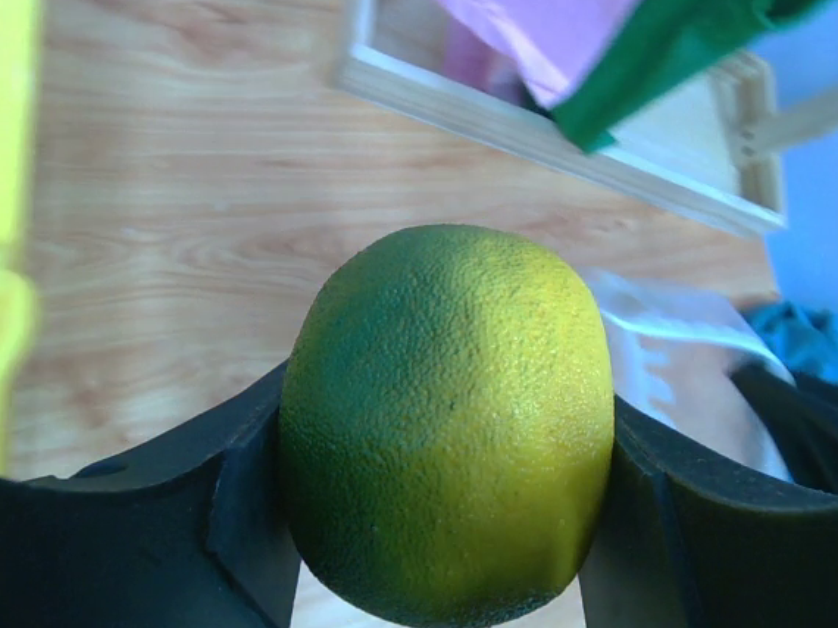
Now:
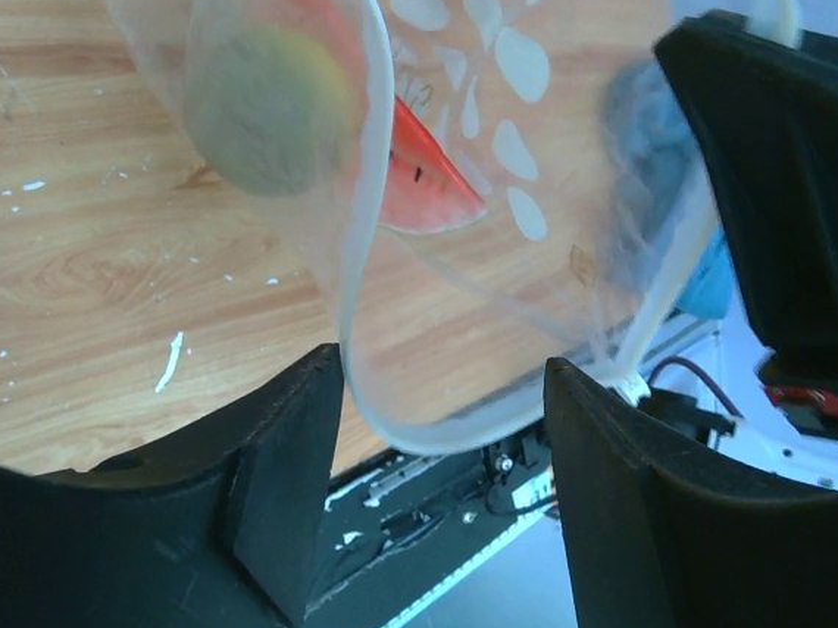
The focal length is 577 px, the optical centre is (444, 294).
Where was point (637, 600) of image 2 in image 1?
on the gripper
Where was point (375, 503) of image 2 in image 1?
out of view
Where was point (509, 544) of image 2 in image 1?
out of view
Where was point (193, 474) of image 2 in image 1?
on the gripper
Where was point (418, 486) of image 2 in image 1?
out of view
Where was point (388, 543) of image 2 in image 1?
out of view
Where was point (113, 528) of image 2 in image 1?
on the gripper
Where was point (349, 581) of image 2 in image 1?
out of view
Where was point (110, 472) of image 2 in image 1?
on the gripper
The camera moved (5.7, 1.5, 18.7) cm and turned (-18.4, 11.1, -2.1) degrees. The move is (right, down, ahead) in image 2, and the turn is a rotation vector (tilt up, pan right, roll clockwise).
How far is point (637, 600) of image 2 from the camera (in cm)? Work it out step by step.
Same point in image 1: it moves with the camera, so can't triangulate
Depth ≈ 7.7 cm
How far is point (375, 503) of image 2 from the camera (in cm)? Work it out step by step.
Same point in image 1: out of view, so can't triangulate
Depth ≈ 40.4 cm
